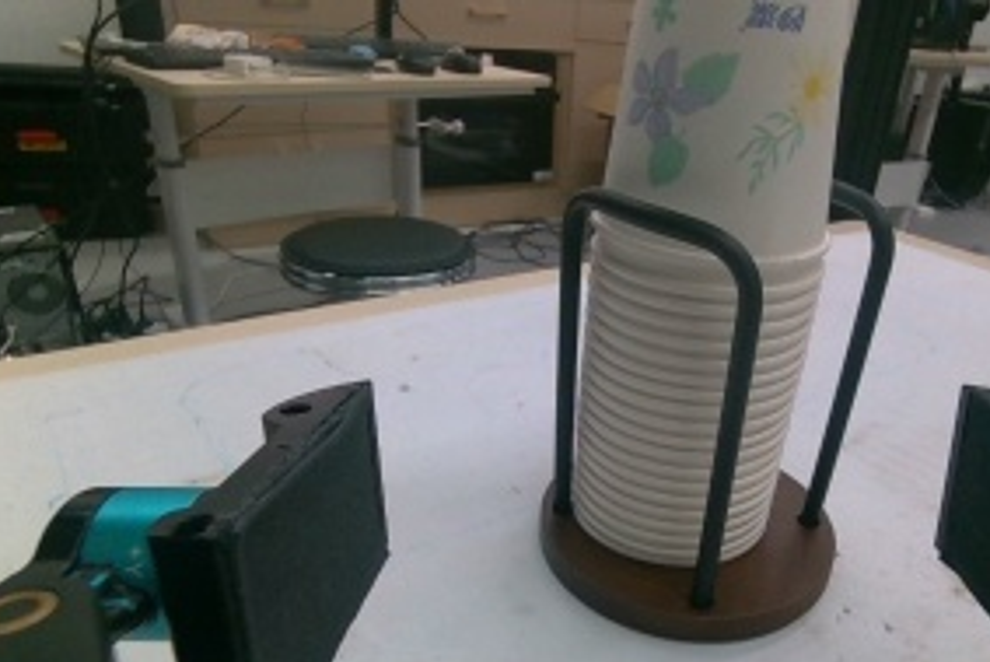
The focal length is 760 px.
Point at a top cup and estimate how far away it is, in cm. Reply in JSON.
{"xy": [732, 89], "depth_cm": 18.6}
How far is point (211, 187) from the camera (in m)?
1.642
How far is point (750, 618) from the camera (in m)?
0.241
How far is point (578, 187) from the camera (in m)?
2.937
